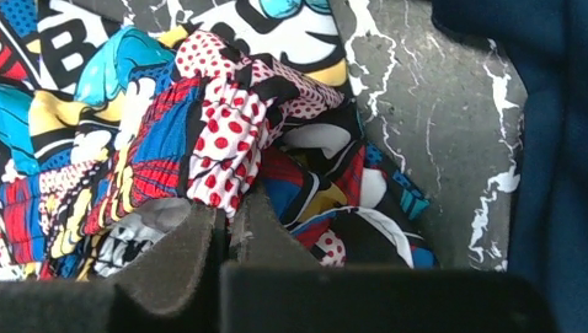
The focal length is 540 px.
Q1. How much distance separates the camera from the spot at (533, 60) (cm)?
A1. I'd estimate 21.9 cm.

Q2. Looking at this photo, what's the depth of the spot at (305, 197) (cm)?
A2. 18.1 cm from the camera.

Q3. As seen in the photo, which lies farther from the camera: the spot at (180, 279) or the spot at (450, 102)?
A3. The spot at (450, 102).

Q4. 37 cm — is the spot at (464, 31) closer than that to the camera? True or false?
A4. True.

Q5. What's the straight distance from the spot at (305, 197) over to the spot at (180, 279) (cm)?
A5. Roughly 10.5 cm in a straight line.

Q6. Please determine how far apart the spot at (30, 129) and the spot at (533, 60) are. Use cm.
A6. About 22.9 cm, straight-line.

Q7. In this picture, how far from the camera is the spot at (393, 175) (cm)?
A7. Around 23.3 cm.

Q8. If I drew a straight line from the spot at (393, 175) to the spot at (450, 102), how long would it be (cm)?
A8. Roughly 4.6 cm.

